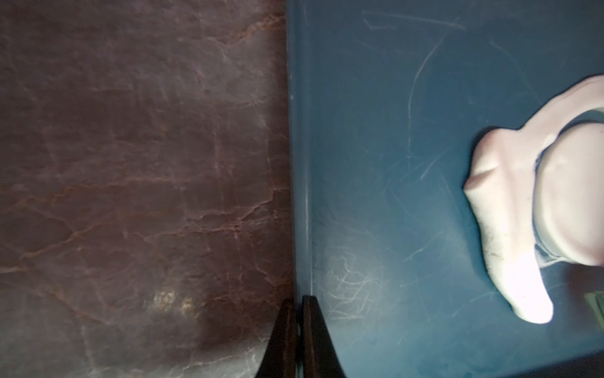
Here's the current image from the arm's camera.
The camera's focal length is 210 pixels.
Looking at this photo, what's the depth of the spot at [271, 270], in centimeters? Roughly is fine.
10cm

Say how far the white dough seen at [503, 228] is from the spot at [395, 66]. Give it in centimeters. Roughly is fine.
9cm

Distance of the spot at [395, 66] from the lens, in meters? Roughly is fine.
0.09m

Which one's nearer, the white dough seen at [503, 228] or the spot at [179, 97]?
the spot at [179, 97]

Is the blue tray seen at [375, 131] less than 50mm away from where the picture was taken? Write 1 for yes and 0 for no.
0

